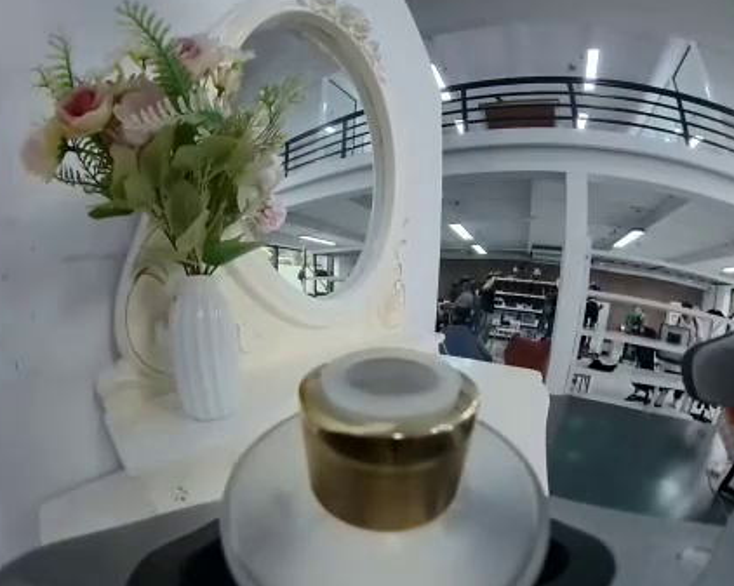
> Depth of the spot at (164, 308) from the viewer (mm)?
The camera is 252 millimeters from the spot at (164, 308).
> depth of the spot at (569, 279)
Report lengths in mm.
That's 2373 millimeters.
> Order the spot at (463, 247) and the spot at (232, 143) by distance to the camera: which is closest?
It's the spot at (232, 143).
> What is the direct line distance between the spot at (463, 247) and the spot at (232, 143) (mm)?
~4919 millimeters
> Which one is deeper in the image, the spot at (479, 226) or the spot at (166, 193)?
The more distant is the spot at (479, 226).
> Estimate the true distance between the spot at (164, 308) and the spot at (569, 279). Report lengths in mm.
~3140 millimeters
